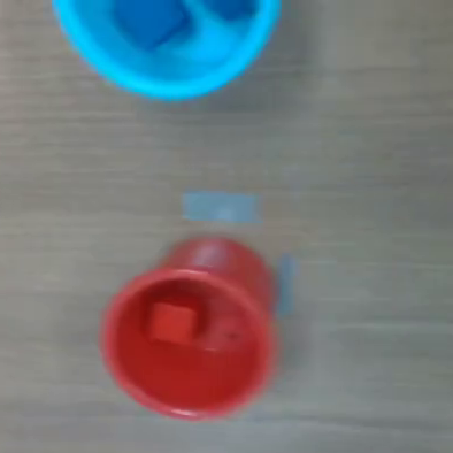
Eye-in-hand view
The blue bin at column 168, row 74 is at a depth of 33.7 cm.
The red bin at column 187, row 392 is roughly 9.1 cm across.
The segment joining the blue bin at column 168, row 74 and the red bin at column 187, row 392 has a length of 17.9 cm.
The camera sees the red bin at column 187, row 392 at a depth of 40.8 cm.
